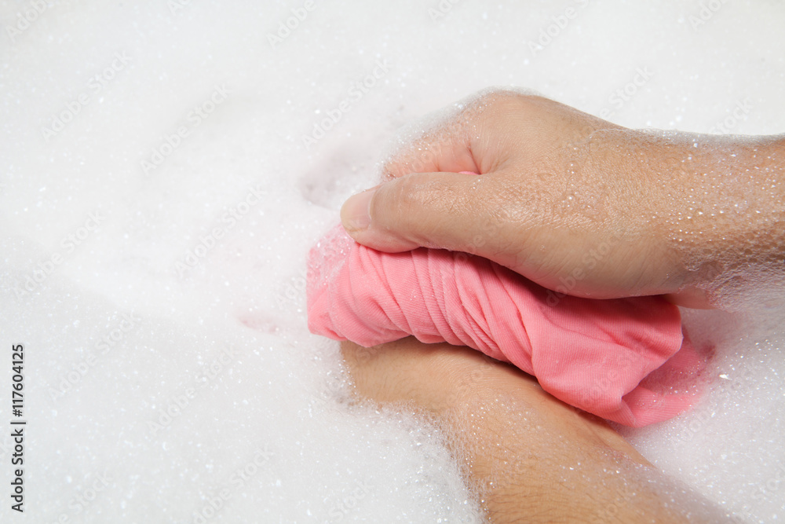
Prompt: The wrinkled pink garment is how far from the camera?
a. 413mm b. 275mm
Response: b.

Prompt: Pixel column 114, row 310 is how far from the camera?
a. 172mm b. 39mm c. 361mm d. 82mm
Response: c.

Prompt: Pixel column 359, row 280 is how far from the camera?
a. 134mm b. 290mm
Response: b.

